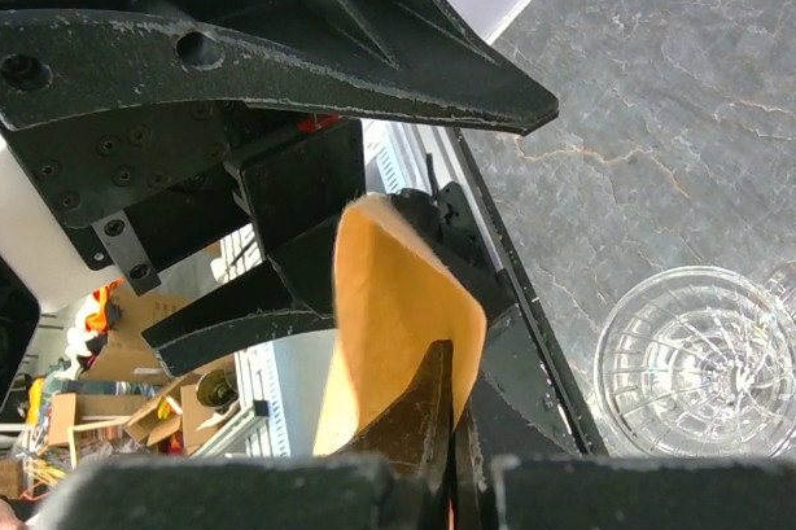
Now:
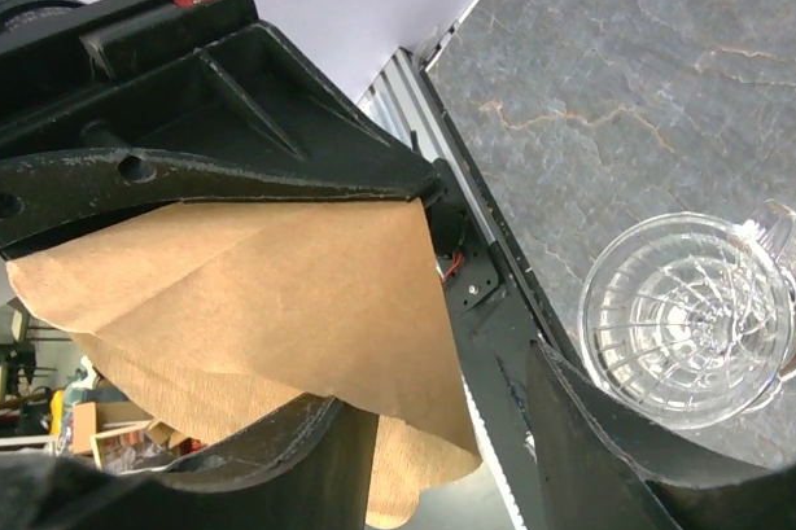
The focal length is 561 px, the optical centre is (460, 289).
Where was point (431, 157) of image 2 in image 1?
[444, 180]
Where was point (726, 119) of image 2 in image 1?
[741, 170]
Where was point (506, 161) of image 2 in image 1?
[519, 190]
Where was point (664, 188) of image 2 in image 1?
[676, 232]
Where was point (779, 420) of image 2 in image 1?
hidden
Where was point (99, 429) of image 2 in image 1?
[77, 421]
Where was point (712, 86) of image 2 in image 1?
[729, 136]
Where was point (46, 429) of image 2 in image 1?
[21, 417]
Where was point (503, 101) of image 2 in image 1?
hidden
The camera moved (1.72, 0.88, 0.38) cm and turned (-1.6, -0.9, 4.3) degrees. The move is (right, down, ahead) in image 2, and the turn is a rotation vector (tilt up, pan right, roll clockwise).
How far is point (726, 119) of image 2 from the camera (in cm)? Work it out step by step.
Same point in image 1: (741, 170)
Lens distortion: small
Corrected for the turn = (741, 170) rotated by (1.6, 0.9, -4.3) degrees = (744, 131)
Disparity in x = 744 - 726 = 18 px
Pixels from centre = 744 - 460 = 284 px
Depth = (focal length * move right - pixels from centre * move ahead) / disparity = (561 * 1.72 - 284 * 0.38) / 18 = (964.92 - 107.92) / 18 = 857 / 18 = 47.6 cm
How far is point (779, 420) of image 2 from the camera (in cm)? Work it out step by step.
Same point in image 1: hidden, so can't triangulate
Depth by eye ≈ 42.2 cm
